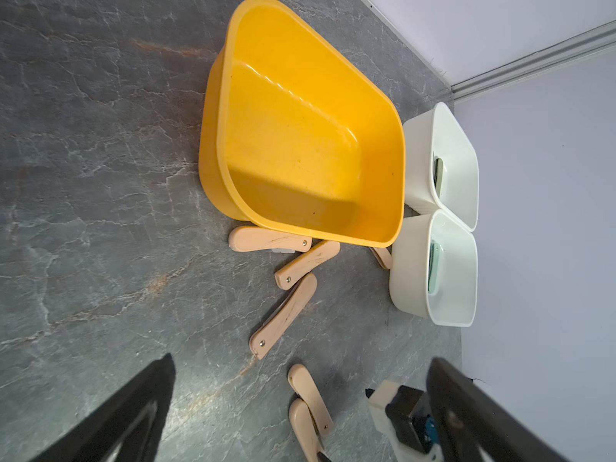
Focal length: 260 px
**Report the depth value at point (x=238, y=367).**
I'd estimate 23.8cm.

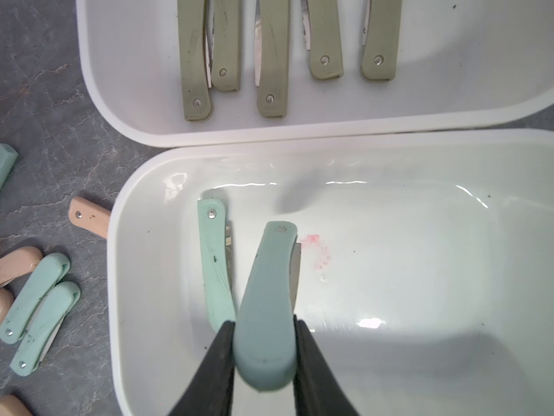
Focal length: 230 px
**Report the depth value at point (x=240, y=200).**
I'd estimate 18.1cm.

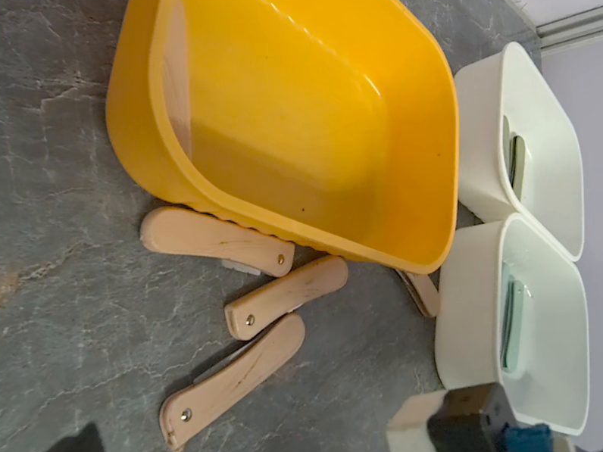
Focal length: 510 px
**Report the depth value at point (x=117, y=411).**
I'd estimate 25.1cm.

